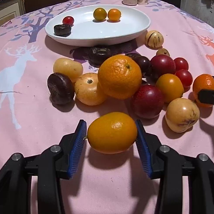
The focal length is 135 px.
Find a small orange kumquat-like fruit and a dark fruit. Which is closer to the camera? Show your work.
Small orange kumquat-like fruit: at (112, 135), depth ≈ 9.3 cm
Dark fruit: at (62, 29), depth ≈ 26.4 cm
Compare the depths: 9.3 < 26.4
Answer: small orange kumquat-like fruit
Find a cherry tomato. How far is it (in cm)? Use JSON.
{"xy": [68, 20], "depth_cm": 30.6}
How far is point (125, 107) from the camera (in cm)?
16.8
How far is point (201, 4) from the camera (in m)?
1.116
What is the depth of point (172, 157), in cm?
6.7
